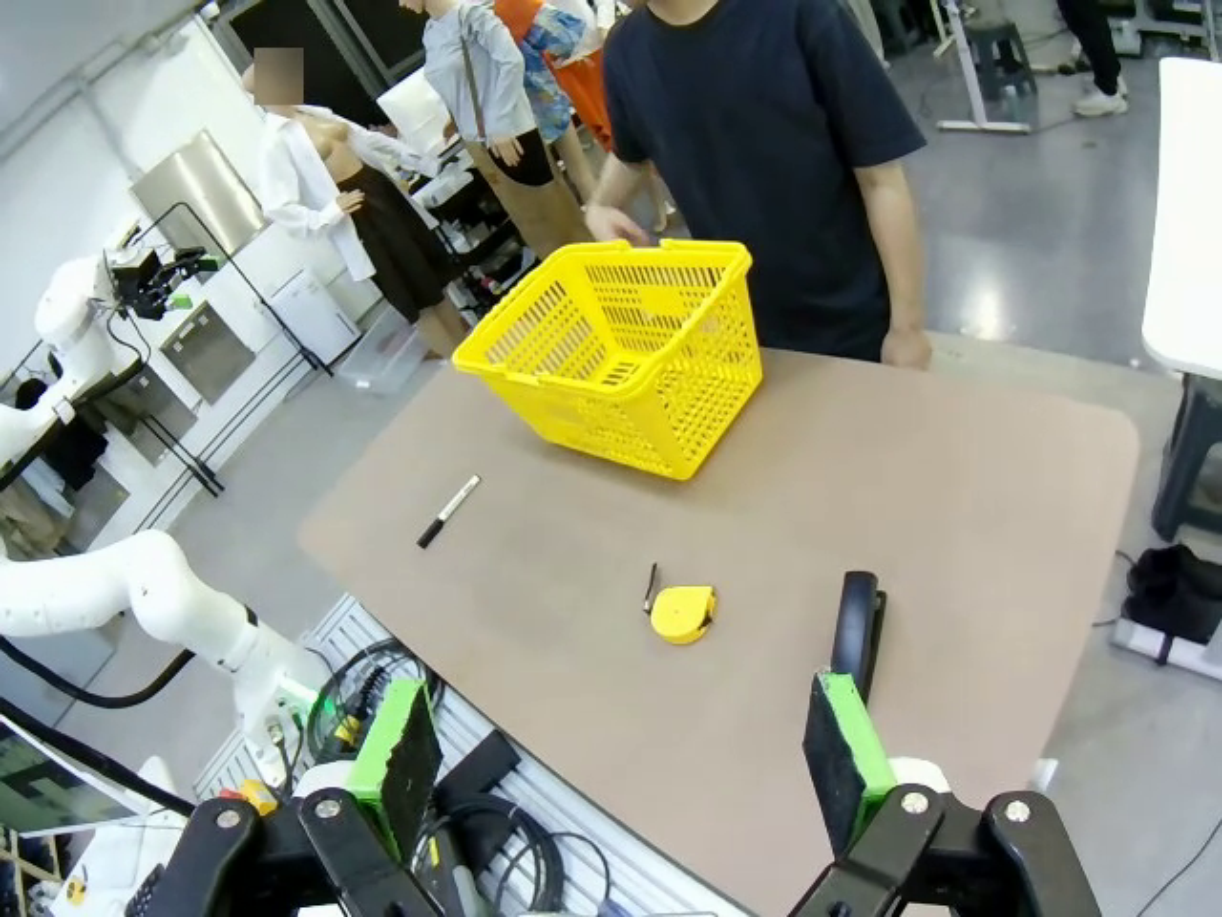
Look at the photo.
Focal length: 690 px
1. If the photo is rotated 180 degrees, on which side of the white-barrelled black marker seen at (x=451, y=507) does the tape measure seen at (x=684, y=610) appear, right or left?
left
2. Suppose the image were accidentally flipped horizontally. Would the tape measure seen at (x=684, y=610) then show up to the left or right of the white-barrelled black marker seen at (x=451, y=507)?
left
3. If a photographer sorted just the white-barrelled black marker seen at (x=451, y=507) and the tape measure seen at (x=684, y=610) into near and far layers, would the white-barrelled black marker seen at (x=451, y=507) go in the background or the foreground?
the background
